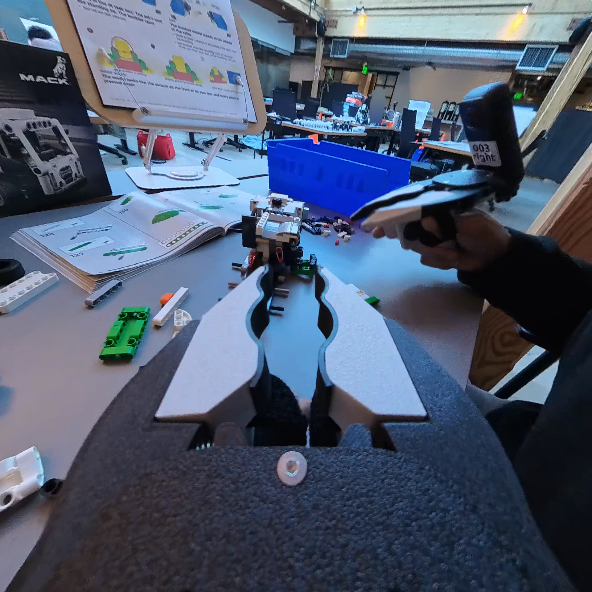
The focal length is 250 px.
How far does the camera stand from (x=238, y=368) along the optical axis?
0.076 meters

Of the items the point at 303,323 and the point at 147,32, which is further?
the point at 147,32

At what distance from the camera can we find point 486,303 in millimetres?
807

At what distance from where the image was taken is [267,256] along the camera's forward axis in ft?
1.032

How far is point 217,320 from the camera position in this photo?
9.4cm

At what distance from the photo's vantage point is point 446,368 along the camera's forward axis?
236 millimetres

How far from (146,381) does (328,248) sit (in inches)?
14.21

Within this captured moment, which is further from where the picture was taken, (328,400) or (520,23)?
(520,23)

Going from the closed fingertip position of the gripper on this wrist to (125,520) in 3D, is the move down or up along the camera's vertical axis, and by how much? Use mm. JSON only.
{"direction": "down", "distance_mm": 53}

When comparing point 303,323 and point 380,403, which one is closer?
point 380,403

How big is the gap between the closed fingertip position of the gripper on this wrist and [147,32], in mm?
562

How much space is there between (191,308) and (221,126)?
1.413ft

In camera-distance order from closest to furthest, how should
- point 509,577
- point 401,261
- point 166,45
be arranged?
point 509,577 → point 401,261 → point 166,45

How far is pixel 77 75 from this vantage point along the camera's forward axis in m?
0.367

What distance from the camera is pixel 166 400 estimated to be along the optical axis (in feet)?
0.218

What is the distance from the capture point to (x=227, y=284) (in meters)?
0.295

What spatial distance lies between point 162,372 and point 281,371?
0.145 meters

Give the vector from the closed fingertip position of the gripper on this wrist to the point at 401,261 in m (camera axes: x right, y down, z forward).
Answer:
(0.171, -0.041, 0.247)

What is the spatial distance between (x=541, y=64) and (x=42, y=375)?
26.200ft

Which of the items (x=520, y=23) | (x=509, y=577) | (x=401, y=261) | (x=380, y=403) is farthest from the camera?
(x=520, y=23)

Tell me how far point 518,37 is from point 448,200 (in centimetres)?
757.0

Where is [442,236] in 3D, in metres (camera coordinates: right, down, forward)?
(0.173, -0.071, 0.293)

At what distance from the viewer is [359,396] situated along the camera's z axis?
6.8 centimetres

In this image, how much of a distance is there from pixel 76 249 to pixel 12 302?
0.099 metres

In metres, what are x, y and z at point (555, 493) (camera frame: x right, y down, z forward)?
(0.203, 0.154, 0.194)

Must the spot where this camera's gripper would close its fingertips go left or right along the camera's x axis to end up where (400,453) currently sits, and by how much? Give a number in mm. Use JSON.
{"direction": "right", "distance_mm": 23}

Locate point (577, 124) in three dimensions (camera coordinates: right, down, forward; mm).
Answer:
(5541, -3389, 4897)
